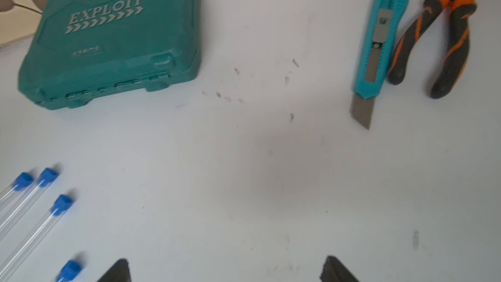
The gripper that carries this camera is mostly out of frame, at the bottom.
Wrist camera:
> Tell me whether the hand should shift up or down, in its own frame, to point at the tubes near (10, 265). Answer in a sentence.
Move the gripper down.
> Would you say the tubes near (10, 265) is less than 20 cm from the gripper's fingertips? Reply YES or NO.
NO
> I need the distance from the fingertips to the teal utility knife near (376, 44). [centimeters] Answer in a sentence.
That's about 28.2 cm.
